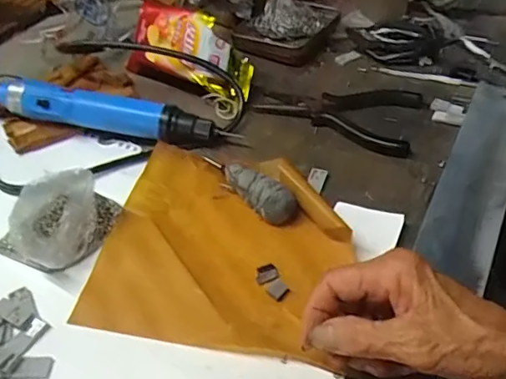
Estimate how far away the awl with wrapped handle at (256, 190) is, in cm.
41.3
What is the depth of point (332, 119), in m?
0.492
